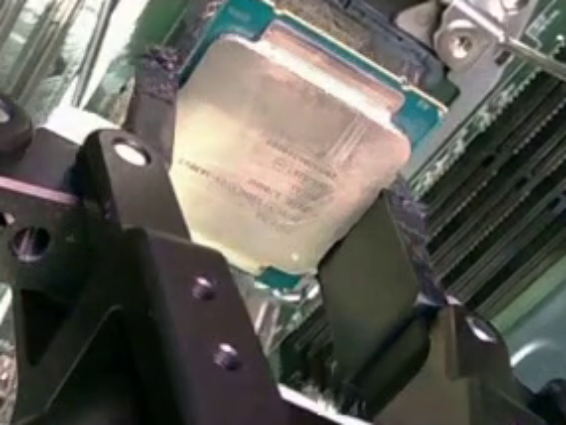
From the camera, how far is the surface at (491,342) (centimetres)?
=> Approx. 12 centimetres.
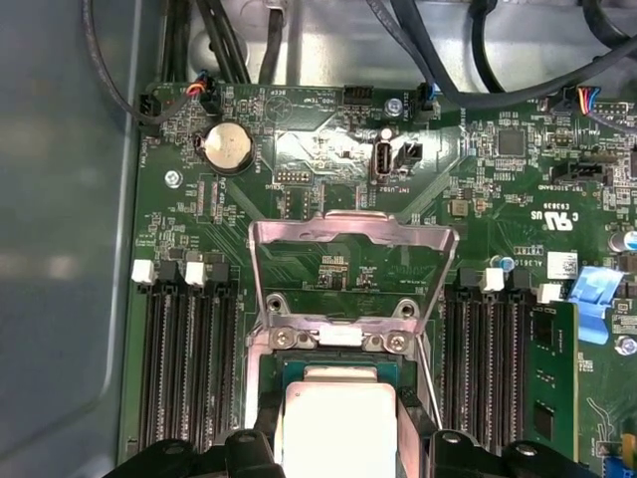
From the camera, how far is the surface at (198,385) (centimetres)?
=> Approx. 16 centimetres.
